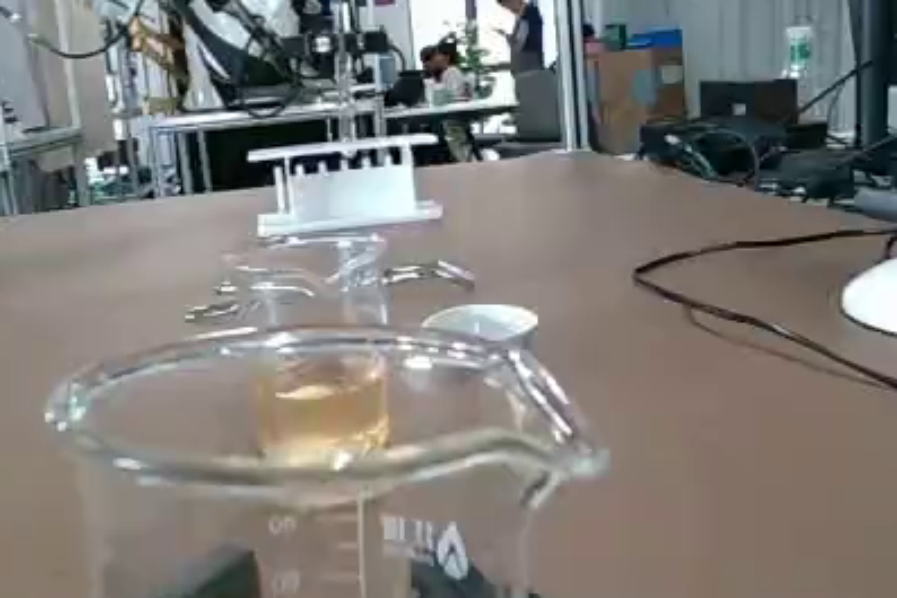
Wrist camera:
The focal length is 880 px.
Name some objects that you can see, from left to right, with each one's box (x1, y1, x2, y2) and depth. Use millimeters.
1. metal tongs: [183, 260, 474, 323]; 723 mm
2. small white cup: [423, 305, 538, 348]; 518 mm

